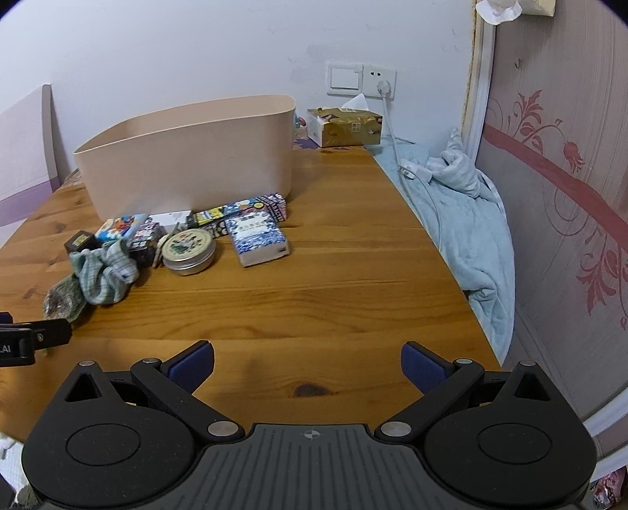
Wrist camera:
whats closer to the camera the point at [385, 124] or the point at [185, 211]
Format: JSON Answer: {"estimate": "point at [185, 211]"}
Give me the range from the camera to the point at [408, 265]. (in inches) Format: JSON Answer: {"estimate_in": 10.7}
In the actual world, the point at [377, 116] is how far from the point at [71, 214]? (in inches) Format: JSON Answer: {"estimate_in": 23.9}
